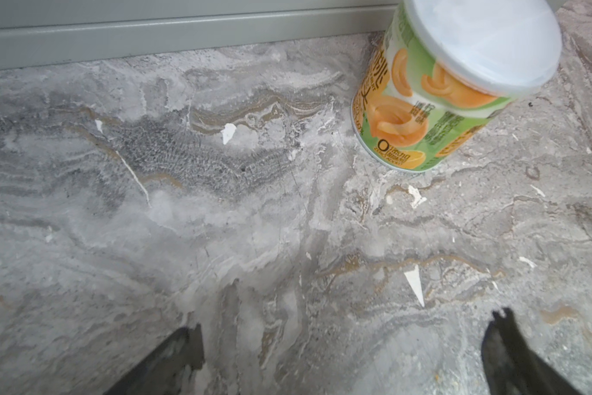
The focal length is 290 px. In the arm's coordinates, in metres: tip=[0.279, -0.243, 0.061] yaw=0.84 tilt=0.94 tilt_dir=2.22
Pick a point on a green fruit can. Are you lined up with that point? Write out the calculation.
Green fruit can: pixel (437, 86)
Spot straight below the gripper: (307, 337)
Error right in the picture ≈ 0.041 m
Error up in the picture ≈ 0.091 m
Picture right, in the arm's axes = (cos(yaw), sin(yaw)) = (cos(0.84), sin(0.84)) = (0.667, 0.745)
Picture up, in the arm's axes = (-sin(yaw), cos(yaw)) = (-0.745, 0.667)
Move = error right × picture right + error up × picture up = 0.041 × (0.667, 0.745) + 0.091 × (-0.745, 0.667) = (-0.040, 0.091) m
Target = tip + move = (0.279, -0.243) + (-0.040, 0.091) = (0.239, -0.152) m
Length of the move = √((-0.040)² + 0.091²) = 0.099 m
Lined up (within 0.02 m)? 0.099 ≥ 0.02, so no
